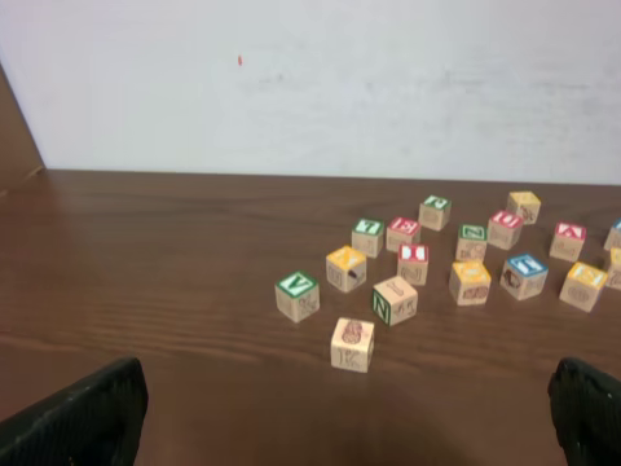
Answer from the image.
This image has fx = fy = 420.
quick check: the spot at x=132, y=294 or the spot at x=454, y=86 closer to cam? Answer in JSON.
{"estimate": "spot at x=132, y=294"}
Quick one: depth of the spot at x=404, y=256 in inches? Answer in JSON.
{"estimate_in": 16.4}
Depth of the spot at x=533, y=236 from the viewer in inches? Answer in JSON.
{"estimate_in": 19.1}
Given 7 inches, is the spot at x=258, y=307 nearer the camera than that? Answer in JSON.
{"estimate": false}
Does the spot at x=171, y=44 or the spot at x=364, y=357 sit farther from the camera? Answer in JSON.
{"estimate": "spot at x=171, y=44"}
